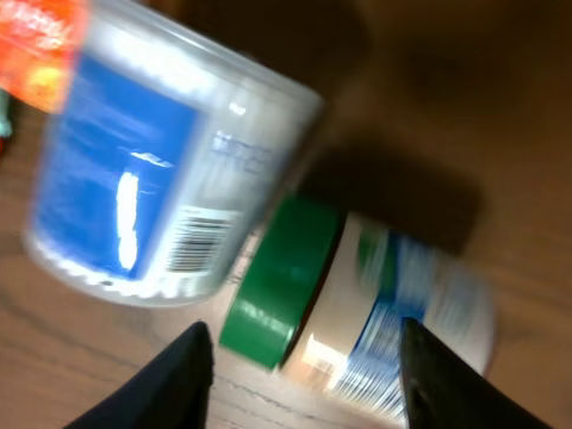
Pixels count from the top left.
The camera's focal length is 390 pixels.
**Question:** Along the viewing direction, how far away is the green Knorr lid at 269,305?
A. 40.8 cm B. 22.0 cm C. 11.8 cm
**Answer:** C.

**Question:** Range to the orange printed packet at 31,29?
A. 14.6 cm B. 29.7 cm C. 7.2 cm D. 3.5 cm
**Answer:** A.

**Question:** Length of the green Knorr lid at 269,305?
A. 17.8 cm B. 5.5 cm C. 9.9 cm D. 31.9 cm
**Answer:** B.

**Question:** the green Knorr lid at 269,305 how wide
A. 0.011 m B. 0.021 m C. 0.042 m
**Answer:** B.

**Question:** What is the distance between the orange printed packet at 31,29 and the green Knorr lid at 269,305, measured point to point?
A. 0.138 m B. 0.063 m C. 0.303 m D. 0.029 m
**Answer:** A.

